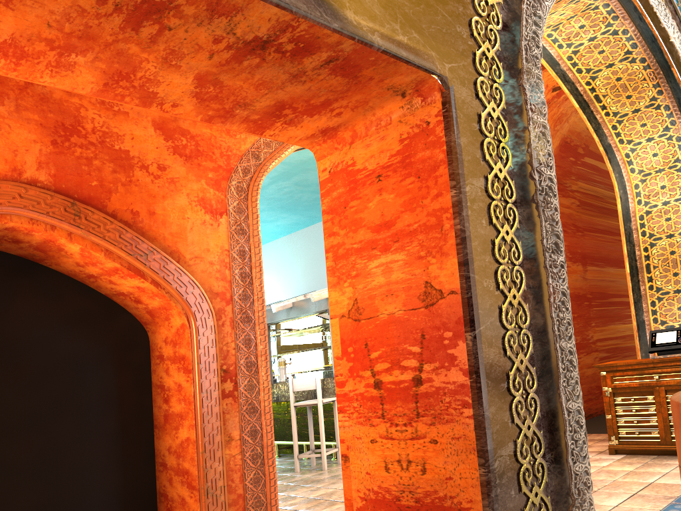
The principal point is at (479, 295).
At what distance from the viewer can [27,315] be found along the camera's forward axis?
4639 mm

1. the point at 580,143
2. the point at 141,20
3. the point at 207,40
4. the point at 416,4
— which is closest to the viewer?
the point at 141,20

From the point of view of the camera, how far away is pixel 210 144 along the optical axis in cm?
520

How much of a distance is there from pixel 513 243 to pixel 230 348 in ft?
10.6

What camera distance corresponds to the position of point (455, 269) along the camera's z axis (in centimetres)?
279

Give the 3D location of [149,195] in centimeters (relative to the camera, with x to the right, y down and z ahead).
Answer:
(-275, -84, 473)

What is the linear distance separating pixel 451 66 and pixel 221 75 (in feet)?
3.55

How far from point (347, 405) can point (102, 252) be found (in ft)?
8.59

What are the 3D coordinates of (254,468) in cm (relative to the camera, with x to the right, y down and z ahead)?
(-196, 154, 506)

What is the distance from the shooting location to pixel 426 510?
114 inches

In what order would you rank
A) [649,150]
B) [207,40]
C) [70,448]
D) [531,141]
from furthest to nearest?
1. [649,150]
2. [70,448]
3. [531,141]
4. [207,40]

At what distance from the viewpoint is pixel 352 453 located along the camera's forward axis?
3273mm

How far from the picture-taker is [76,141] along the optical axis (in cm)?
437

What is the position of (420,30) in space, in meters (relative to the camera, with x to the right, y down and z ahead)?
(-0.29, -1.28, 2.73)

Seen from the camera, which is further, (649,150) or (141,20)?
(649,150)

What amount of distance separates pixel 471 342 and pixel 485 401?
0.29 metres

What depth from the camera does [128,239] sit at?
452cm

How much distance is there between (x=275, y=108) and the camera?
2923 mm

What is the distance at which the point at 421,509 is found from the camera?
115 inches

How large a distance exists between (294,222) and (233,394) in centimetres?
718

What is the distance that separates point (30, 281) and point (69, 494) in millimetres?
1788

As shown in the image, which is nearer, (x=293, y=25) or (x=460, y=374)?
(x=293, y=25)

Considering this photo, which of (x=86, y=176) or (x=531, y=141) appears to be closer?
(x=531, y=141)
